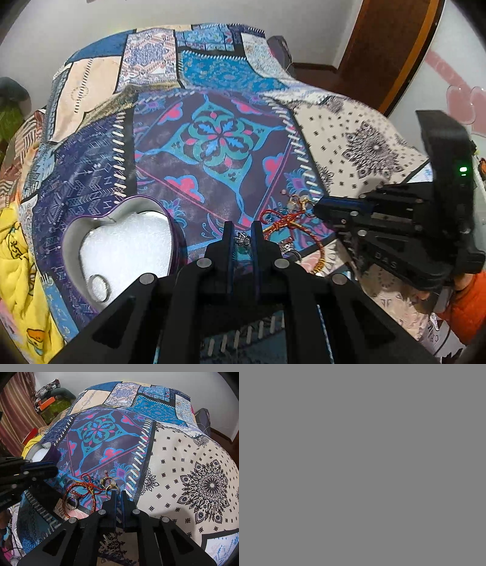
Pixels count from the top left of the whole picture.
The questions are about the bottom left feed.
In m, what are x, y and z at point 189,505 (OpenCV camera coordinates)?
(0.084, 0.043, 0.083)

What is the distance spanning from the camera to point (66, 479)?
0.142 meters

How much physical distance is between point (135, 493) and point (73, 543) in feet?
0.328

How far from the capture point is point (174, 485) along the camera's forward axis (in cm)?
11.8

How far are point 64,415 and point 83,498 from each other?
1.079 meters

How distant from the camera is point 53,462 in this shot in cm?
11.4

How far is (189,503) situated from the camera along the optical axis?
8.5 centimetres

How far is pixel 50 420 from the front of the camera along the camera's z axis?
117.2cm

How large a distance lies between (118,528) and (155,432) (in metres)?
0.160

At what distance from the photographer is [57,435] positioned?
0.679 feet

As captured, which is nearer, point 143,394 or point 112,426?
point 112,426

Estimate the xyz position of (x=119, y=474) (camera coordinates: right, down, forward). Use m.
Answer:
(0.000, 0.008, 0.140)

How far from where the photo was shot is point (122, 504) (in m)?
0.094

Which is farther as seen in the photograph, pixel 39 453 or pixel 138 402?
pixel 138 402

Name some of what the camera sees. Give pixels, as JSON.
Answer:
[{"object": "dark ring", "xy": [72, 503]}, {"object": "red cord bracelet", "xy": [83, 487]}, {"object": "gold ring", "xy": [111, 489]}]

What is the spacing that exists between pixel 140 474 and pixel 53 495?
15.0cm

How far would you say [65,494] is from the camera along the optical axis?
128mm
